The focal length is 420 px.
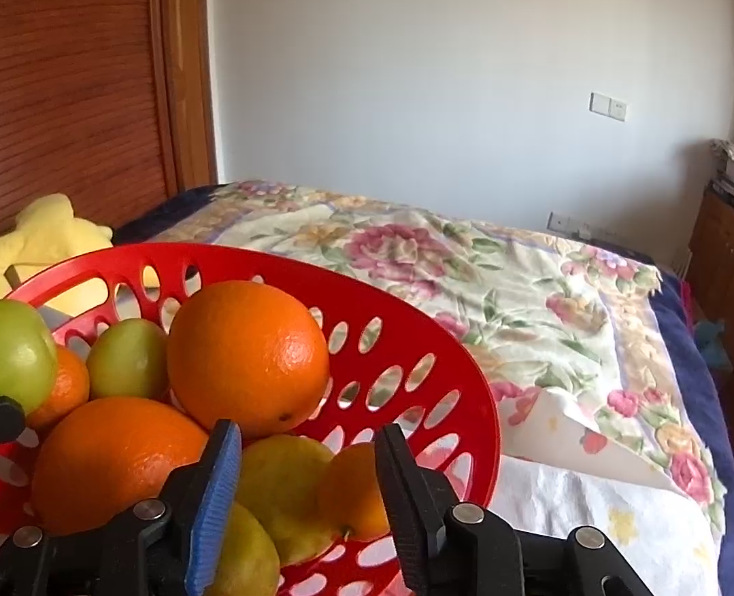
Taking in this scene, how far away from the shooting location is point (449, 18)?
1.463 meters

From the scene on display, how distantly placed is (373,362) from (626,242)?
77.77 inches

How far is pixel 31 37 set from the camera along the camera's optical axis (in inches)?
21.09

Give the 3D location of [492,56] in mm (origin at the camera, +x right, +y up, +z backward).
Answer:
(559, 1014, -1506)

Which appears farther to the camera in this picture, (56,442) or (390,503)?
(56,442)

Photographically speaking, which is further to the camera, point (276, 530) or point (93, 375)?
point (93, 375)

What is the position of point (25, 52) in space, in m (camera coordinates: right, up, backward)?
(-0.678, 0.539, -0.538)

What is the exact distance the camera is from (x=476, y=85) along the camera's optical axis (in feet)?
5.244

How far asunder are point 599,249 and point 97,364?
1246mm

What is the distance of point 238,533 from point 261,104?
2152mm

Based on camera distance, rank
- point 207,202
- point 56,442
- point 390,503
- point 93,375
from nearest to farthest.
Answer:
point 390,503, point 56,442, point 93,375, point 207,202

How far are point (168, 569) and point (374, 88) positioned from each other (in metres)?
1.955

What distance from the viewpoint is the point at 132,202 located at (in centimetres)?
100.2

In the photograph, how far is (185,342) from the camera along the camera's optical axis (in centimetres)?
17.8

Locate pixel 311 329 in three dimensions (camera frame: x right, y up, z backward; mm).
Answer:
(-25, -15, -191)

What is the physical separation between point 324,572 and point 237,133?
224.5 centimetres

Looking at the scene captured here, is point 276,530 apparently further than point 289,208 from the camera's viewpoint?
No

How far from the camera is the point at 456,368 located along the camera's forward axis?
168 mm

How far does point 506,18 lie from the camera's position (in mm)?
1394

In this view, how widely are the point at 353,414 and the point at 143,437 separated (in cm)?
10.7

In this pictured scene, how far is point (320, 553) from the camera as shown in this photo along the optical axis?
0.150 m

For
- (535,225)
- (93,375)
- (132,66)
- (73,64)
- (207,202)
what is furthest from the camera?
(535,225)

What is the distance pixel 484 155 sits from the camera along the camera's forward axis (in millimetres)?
1759
